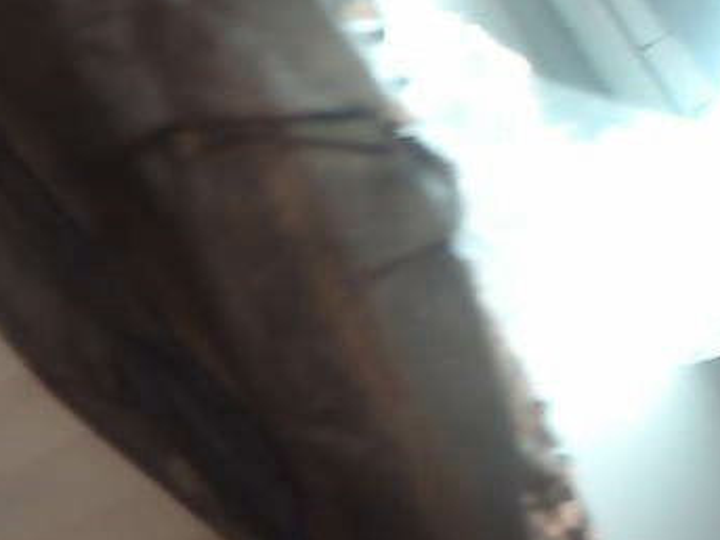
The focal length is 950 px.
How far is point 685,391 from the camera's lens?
477.1 centimetres

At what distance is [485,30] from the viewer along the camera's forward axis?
17.386ft

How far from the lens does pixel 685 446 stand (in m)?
4.682

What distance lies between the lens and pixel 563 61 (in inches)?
211.56
